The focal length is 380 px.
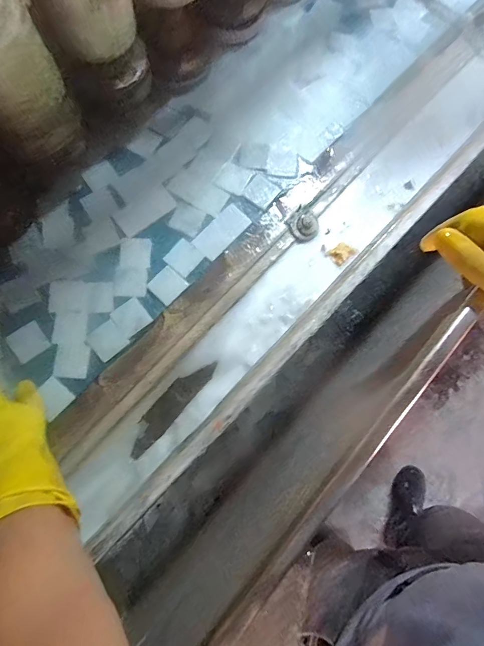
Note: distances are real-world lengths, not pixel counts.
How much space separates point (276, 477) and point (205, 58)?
2.542 ft

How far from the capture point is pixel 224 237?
586mm

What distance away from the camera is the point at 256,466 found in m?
0.797

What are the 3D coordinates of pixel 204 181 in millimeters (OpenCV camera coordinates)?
(-59, -219, 591)

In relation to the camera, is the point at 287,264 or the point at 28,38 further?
the point at 287,264

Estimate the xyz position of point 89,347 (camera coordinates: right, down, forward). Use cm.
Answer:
(-21.8, 3.5, 54.5)

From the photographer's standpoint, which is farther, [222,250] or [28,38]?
[222,250]

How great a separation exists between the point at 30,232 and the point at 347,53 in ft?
1.928

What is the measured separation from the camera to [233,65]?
2.031 ft

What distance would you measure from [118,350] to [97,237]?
0.172 m

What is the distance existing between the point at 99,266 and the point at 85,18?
11.44 inches

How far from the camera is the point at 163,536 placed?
2.401 feet

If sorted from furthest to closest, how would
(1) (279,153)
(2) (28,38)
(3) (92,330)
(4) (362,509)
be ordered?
(4) (362,509) → (1) (279,153) → (3) (92,330) → (2) (28,38)

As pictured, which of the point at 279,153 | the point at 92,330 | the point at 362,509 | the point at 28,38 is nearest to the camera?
the point at 28,38

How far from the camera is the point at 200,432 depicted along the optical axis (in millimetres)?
432

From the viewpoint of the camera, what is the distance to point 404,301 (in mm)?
853

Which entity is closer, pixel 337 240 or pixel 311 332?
pixel 311 332

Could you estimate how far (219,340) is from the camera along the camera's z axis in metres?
0.577

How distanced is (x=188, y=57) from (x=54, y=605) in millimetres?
691

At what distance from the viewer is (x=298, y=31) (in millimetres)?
635

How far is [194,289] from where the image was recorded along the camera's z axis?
574mm

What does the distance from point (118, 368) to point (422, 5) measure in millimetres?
796

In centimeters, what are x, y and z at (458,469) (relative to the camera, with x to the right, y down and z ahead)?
(64.9, 43.7, 114.2)
